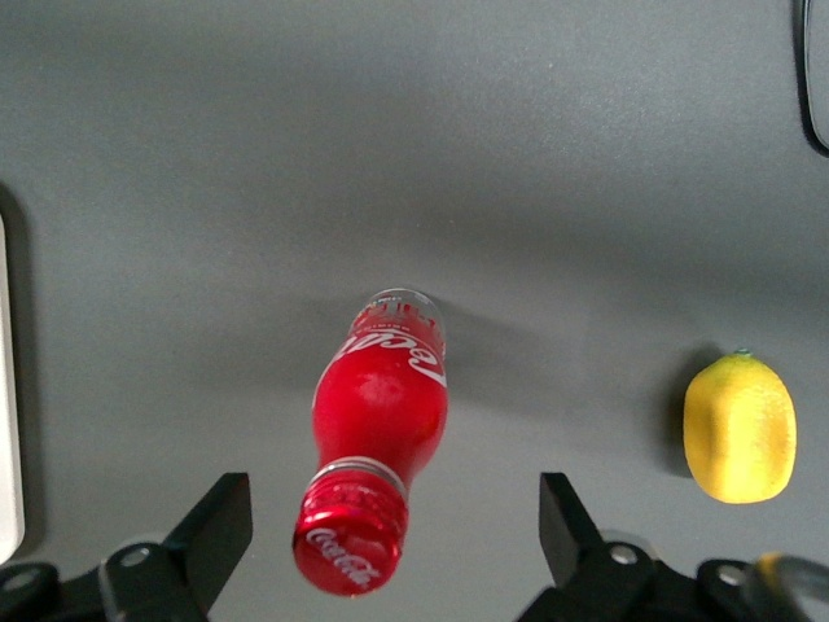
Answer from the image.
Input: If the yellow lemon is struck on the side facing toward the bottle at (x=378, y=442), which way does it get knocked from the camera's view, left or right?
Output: right
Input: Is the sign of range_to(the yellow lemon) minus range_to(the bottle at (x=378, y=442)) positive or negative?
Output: positive
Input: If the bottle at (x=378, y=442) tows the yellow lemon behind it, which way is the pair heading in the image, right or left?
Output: left
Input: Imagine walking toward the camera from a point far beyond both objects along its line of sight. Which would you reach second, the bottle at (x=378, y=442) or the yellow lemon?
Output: the bottle
